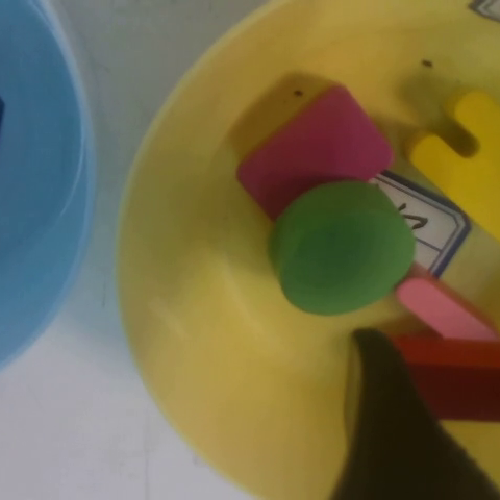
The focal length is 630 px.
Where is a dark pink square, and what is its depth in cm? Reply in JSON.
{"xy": [310, 150], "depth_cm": 14.8}
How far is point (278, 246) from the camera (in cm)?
14.7
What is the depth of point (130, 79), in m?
0.161
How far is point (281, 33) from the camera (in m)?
0.126
